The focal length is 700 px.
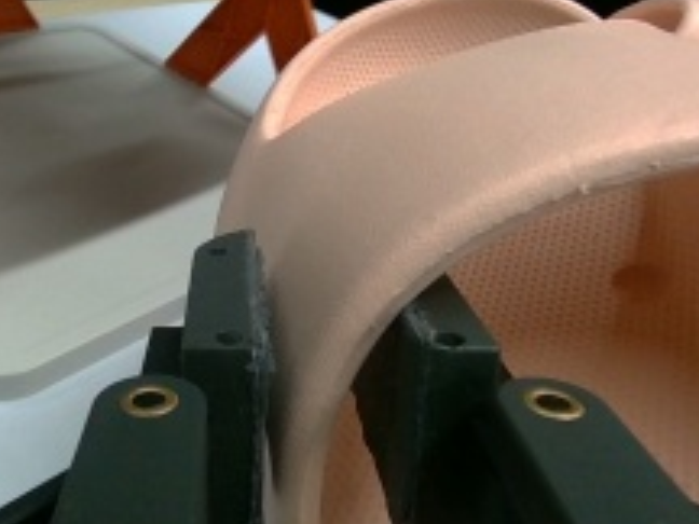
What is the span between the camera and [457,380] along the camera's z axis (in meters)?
0.075

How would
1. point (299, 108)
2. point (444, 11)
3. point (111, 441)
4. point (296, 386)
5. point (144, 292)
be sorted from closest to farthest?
1. point (111, 441)
2. point (296, 386)
3. point (299, 108)
4. point (444, 11)
5. point (144, 292)

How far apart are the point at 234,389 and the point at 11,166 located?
277 mm

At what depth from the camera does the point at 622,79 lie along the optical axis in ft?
0.300

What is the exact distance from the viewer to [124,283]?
264 millimetres

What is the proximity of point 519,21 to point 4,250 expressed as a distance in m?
0.199

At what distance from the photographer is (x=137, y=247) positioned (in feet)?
0.935

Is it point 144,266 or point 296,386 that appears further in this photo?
point 144,266

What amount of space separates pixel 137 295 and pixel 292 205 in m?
0.174

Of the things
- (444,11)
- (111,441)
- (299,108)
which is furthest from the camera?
(444,11)

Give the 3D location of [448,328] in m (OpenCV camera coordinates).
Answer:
(0.010, 0.007, 0.077)

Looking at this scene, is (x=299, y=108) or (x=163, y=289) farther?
(x=163, y=289)

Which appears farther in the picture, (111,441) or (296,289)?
(296,289)

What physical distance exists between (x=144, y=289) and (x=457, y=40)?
0.150m

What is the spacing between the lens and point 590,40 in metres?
0.103

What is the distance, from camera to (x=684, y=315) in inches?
6.91

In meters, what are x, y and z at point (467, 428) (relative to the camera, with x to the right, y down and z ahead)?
(0.012, 0.017, 0.077)

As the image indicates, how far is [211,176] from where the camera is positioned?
34.8 cm

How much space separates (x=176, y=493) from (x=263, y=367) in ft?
0.086

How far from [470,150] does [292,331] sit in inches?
1.20

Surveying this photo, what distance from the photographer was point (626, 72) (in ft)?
0.304

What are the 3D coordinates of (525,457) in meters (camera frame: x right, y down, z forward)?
(0.015, 0.017, 0.065)

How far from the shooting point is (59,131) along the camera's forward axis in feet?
1.121
